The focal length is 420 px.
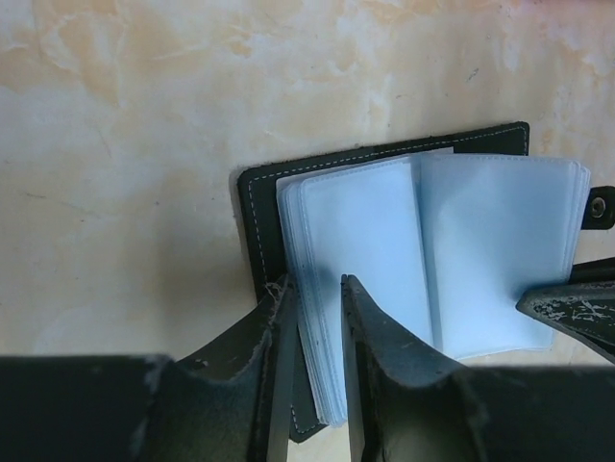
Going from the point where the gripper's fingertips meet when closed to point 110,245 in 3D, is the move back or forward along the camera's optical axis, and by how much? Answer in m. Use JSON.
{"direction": "back", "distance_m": 0.027}

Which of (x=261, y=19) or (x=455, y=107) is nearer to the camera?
(x=261, y=19)

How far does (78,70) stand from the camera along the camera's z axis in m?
0.113

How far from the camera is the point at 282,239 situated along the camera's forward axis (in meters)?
0.148

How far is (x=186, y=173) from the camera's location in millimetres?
131

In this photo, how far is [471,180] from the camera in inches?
6.27

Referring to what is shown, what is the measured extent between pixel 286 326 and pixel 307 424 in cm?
6.0

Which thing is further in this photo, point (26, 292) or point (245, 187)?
point (245, 187)

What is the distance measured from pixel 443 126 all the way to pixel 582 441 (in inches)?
6.82

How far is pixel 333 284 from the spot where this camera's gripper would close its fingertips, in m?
0.009

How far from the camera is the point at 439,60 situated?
179 mm

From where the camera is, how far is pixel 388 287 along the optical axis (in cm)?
16.9

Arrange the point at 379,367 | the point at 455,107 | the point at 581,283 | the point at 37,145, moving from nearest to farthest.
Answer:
the point at 379,367 < the point at 37,145 < the point at 581,283 < the point at 455,107

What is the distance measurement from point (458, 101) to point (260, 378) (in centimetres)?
15.6

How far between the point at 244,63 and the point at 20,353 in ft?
0.354

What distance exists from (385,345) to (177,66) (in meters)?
0.100

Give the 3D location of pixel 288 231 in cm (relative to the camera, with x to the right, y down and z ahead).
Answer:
(-0.6, 0.0, 14.7)

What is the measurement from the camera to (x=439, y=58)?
179 mm

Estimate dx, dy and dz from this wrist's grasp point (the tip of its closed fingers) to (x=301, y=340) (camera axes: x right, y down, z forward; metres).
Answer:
(-0.006, 0.022, 0.008)

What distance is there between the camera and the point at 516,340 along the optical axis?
182 mm

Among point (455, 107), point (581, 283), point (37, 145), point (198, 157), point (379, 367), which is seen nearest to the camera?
point (379, 367)

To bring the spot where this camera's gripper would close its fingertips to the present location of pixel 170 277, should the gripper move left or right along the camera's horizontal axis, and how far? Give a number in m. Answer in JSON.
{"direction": "left", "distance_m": 0.047}

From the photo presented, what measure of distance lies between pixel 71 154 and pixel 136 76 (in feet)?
0.094

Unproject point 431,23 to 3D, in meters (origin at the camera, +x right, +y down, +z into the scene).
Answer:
(0.053, -0.088, 0.174)

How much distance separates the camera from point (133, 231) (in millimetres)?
125

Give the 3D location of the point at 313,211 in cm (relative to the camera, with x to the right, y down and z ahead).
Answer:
(0.2, -0.7, 14.9)

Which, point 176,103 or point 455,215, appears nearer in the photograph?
point 176,103
